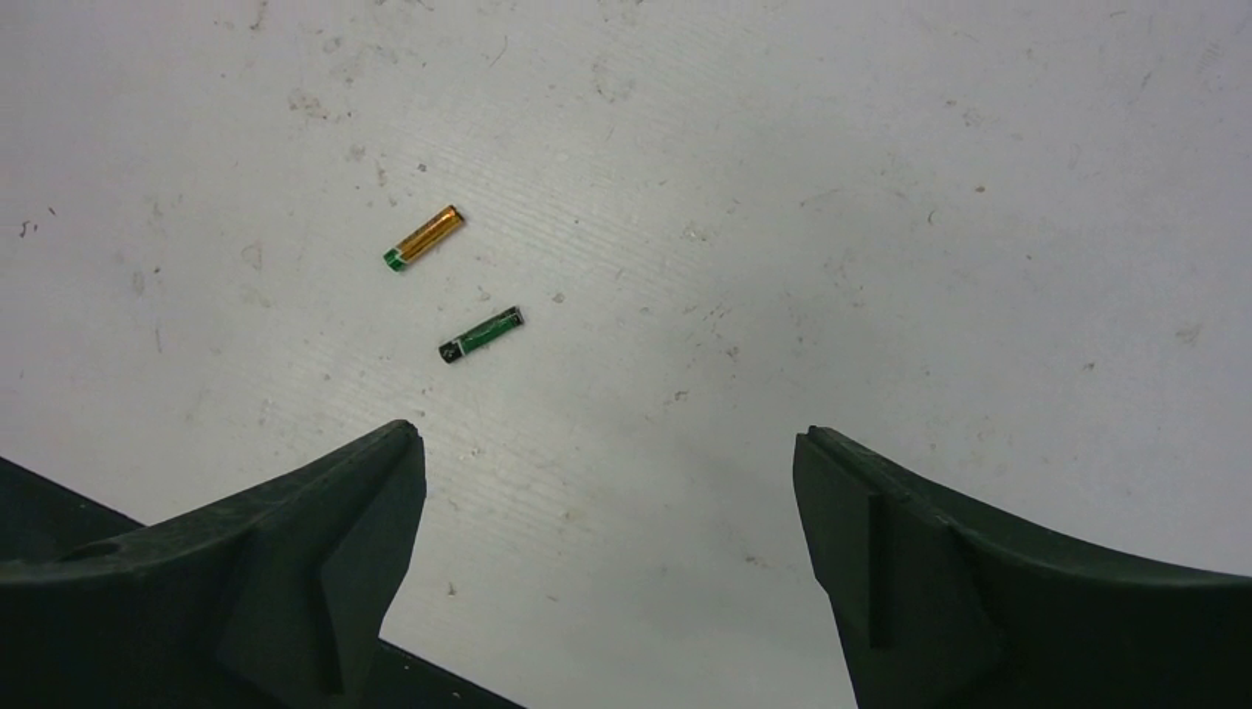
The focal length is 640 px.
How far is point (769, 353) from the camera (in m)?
0.322
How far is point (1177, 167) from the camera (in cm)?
32.4
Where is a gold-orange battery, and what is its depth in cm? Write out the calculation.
Position in the image: (445, 222)
Edge pixels: (388, 266), (459, 212)
Apparent span = sqrt((459 - 388)**2 + (266 - 212)**2) = 89 px
Real span ~ 4.3 cm
Distance = focal length * real span / apparent span = 640 * 4.3 / 89 = 30.9 cm
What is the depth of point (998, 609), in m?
0.071
